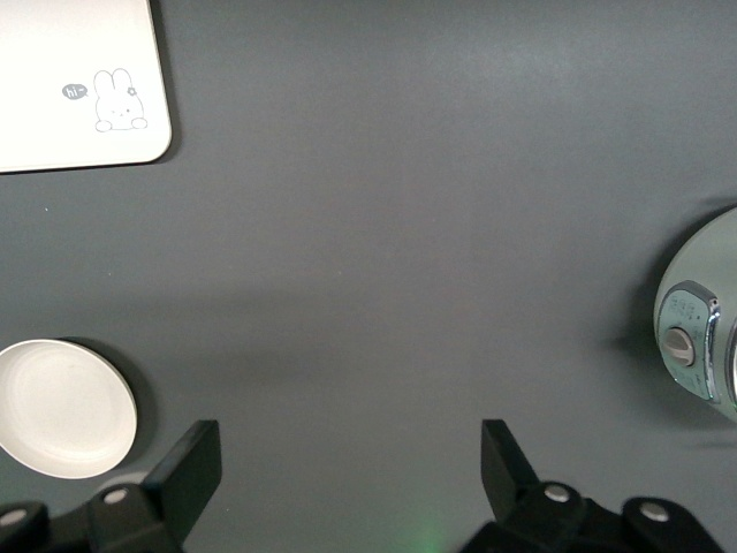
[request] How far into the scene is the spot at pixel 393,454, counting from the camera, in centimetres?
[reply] Approx. 59.5 centimetres.
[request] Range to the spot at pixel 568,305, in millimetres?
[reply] Approx. 533 millimetres.
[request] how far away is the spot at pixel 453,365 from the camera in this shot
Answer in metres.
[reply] Approx. 0.558 metres.
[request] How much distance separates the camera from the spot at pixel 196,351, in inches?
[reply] Approx. 22.2 inches.
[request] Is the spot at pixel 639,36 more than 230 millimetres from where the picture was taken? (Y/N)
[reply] Y.
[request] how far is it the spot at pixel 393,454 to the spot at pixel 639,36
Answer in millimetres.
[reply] Approx. 562 millimetres.
